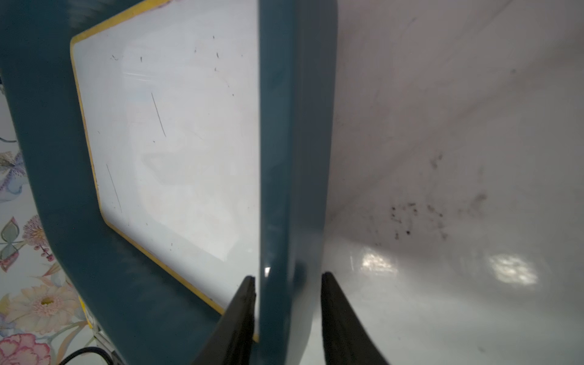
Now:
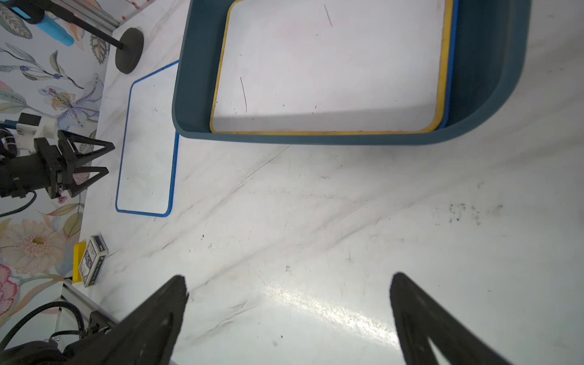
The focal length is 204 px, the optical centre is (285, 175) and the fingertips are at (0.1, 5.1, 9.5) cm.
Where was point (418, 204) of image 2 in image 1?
[346, 212]
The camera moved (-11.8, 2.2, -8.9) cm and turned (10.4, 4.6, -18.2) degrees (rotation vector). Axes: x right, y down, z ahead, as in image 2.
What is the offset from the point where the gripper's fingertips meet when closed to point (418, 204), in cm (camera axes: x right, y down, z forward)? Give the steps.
Same point in image 1: (346, 212)
Lens distortion: small
Corrected for the turn = (346, 212) rotated by (-10.4, -4.6, 18.2) degrees = (311, 266)
Shift in x = 311 - 418 = -107 px
Pixels from centre = 311 - 285 = 26 px
Depth = (focal length × move right - pixels from centre × move ahead) / shift = (204 × (-11.8) - 26 × (-8.9)) / (-107) = (-2407.2 - (-231.4)) / (-107) = -2175.8 / (-107) = 20.3 cm
Right of the camera ≈ 13.3 cm
Down from the camera ≈ 2.7 cm
From the fingertips = (right, down, depth) - fingertips = (13.3, 2.7, 20.3) - (0.1, 5.1, 9.5) = (13.2, -2.4, 10.8) cm
Between the fingers? no
